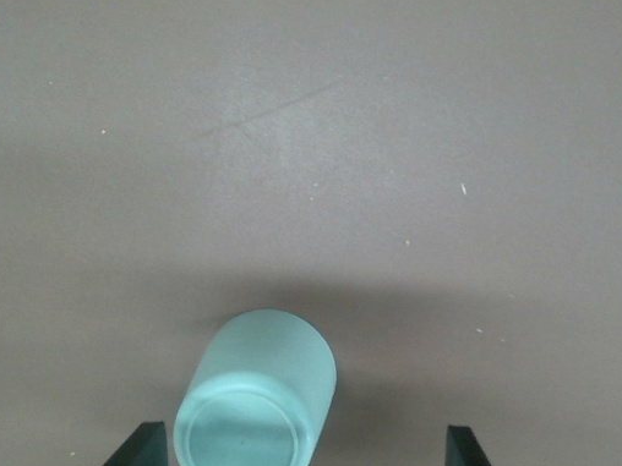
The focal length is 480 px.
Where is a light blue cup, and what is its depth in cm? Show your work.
Position in the image: (254, 410)
Edge pixels: (192, 379), (319, 435)
Span in pixels = sqrt((319 - 192)^2 + (435 - 379)^2) = 139 px
Real span ≈ 5.8 cm
Depth = focal length * real span / span in pixels = 480 * 5.8 / 139 = 20.0 cm
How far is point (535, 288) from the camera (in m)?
0.27
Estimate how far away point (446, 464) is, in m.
0.15
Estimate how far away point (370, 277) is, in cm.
26.4
